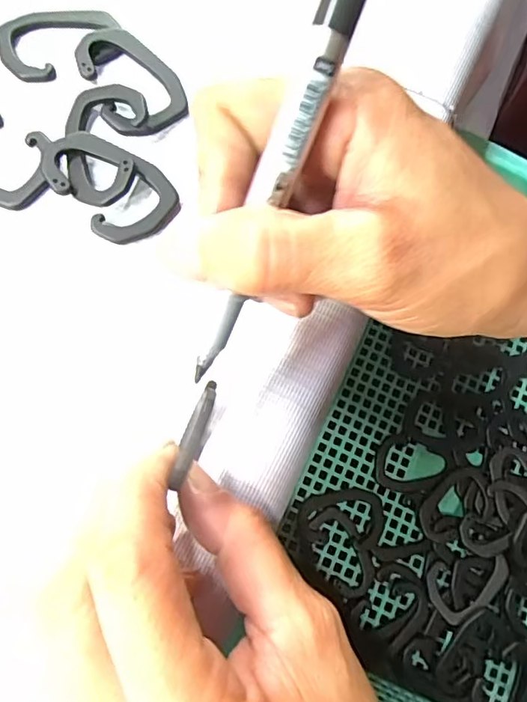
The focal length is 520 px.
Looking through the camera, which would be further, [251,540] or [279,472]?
[279,472]

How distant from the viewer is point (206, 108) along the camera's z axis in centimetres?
13.1

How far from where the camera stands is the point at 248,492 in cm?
17.4

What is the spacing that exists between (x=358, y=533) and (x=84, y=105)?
27.0 centimetres

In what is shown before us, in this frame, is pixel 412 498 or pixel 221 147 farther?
pixel 412 498

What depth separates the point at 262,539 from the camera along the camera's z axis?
13.9 cm

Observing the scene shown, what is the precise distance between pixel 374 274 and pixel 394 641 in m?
0.272

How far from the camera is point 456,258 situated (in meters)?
0.125

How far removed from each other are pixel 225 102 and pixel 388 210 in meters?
0.049

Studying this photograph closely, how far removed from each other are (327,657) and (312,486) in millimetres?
197

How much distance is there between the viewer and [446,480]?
332mm

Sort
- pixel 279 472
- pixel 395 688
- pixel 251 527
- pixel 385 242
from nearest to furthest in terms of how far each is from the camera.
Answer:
pixel 385 242
pixel 251 527
pixel 279 472
pixel 395 688

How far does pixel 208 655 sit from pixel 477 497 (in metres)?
0.269

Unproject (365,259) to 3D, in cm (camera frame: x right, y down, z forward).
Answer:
(2.3, -2.1, 11.9)

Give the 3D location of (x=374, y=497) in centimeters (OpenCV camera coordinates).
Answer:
(6.9, 9.1, 32.5)

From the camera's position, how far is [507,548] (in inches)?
12.39

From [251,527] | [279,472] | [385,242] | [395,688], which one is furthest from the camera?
[395,688]

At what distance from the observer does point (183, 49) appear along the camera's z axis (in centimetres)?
150.8

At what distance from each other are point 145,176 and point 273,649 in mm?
170

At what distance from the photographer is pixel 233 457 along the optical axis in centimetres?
17.7

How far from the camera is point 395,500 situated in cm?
33.0

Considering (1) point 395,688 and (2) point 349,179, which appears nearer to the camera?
(2) point 349,179

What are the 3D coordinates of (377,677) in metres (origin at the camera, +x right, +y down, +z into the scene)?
(0.066, 0.188, 0.299)
